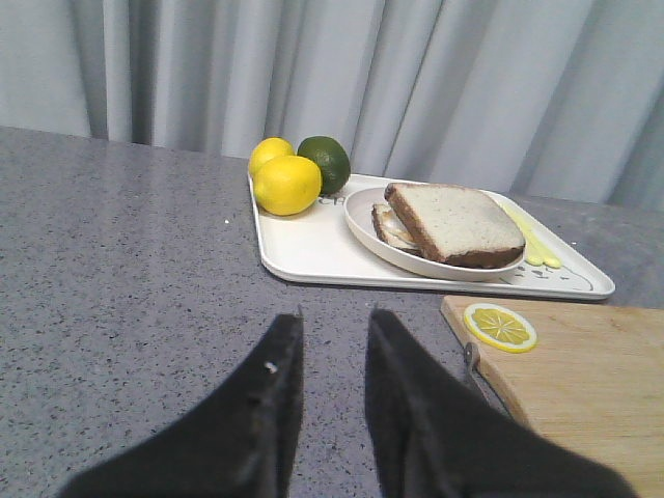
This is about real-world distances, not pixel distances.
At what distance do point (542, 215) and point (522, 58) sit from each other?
8.97 inches

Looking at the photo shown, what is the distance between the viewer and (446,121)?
780 mm

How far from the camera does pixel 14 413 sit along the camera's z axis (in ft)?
0.900

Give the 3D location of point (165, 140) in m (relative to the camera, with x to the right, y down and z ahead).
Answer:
(-0.225, -0.115, 0.688)

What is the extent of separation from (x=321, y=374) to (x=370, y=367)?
24.8 cm

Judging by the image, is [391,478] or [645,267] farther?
[645,267]

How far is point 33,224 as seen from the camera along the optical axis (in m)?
0.448

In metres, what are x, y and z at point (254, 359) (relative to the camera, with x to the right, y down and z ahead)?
(-0.014, 0.024, 0.093)

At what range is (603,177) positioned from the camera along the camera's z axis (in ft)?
2.806

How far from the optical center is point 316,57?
68.2 cm

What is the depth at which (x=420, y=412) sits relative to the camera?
2.97 inches

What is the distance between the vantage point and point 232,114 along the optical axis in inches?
27.09

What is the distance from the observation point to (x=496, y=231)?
530mm

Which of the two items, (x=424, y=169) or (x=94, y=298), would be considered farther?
(x=424, y=169)

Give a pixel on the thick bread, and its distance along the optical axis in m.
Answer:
(455, 220), 0.520 m

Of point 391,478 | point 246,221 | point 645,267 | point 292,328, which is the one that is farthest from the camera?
point 645,267

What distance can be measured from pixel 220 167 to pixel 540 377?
45.0 cm

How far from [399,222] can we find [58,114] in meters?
0.448
